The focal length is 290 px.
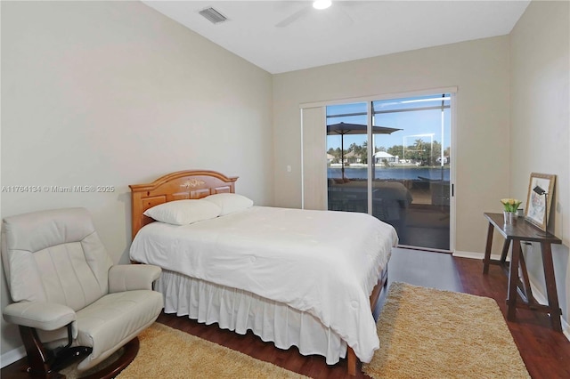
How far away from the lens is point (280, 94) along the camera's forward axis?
5285 millimetres

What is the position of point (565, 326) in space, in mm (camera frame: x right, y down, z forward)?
(2143, 1043, 2199)

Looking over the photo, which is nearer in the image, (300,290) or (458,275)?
(300,290)

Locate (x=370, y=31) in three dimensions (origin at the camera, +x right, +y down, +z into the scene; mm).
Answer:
(1079, -1985, 3621)

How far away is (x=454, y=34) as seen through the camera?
3.72 meters

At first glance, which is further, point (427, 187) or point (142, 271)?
point (427, 187)

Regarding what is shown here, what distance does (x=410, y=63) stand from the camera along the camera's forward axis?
168 inches

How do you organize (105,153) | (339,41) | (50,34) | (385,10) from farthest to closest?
(339,41)
(385,10)
(105,153)
(50,34)

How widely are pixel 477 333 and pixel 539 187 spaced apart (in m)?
1.52

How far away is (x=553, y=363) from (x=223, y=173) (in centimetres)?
373

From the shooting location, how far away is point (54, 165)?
7.39 ft

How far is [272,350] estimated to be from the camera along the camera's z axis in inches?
81.9

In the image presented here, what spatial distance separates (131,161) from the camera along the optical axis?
285 centimetres

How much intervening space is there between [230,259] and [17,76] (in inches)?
77.9

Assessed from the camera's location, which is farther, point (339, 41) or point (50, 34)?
point (339, 41)

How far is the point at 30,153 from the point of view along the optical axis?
2107 millimetres

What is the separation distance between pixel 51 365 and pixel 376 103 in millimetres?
4730

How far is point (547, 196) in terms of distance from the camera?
8.20ft

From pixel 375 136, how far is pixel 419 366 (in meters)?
3.51

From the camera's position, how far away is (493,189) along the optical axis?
12.9 ft

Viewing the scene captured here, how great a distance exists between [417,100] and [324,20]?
6.35 feet

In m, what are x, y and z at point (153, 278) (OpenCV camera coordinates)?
(-0.96, 0.66, 2.11)

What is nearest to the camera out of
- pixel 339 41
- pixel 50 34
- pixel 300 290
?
pixel 300 290
